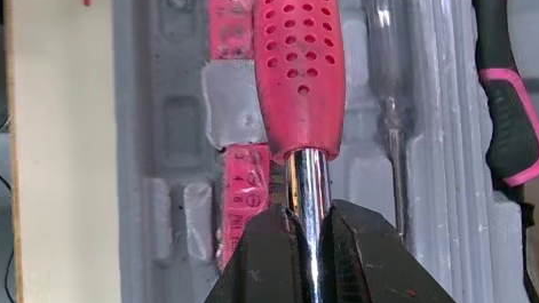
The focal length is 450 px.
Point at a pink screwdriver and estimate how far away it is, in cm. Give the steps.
Pixel: (299, 49)
Edge pixels: (267, 137), (342, 134)
Size in pixels = sqrt((342 - 267)^2 + (137 - 134)^2) = 75 px
Physical size: about 1.7 cm
Depth = focal length * physical size / size in pixels = 450 * 1.7 / 75 = 10.2 cm
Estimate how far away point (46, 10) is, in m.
0.18
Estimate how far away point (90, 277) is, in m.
0.18
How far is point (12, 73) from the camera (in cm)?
18.2
